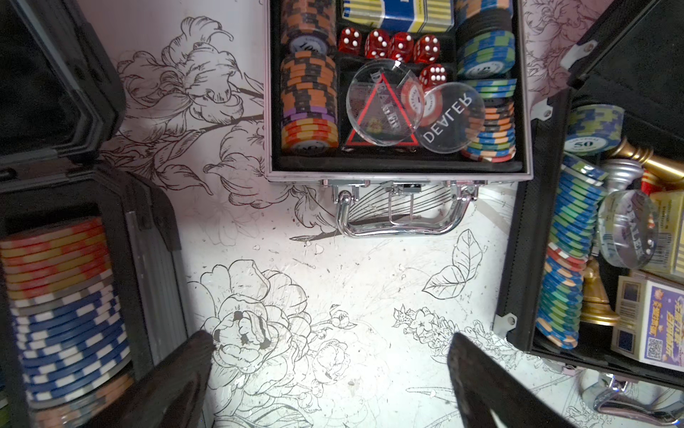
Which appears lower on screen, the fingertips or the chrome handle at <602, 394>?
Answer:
the chrome handle at <602, 394>
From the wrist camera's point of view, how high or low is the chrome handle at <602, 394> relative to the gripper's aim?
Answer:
down: 138 millimetres
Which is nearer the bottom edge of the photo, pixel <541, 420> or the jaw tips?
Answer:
pixel <541, 420>
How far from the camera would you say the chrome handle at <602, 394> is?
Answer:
206 millimetres
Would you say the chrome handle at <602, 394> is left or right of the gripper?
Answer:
right
